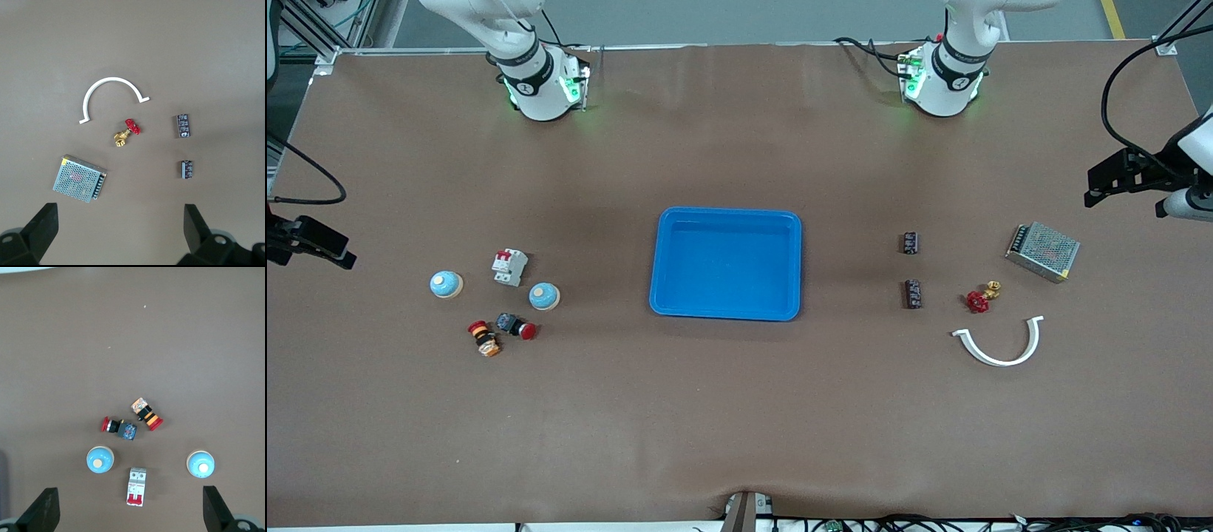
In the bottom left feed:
How far in front of the end effector tip, along its axis, is the orange-and-black switch located at (145, 413) (centimeters)? Return JSON.
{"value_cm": 39.3}
How far do I need to slide sideways to line up with the red-capped push button located at (118, 427) (centimeters)? Return JSON. Use signs: + is right.
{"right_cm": -5.1}
The red-capped push button located at (118, 427) — how far ahead of the fingertips along the approach axis (centimeters)? Return JSON.
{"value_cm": 39.4}
Which way is the orange-and-black switch located at (145, 413), left or right of the gripper jaws? Return JSON.
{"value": "right"}
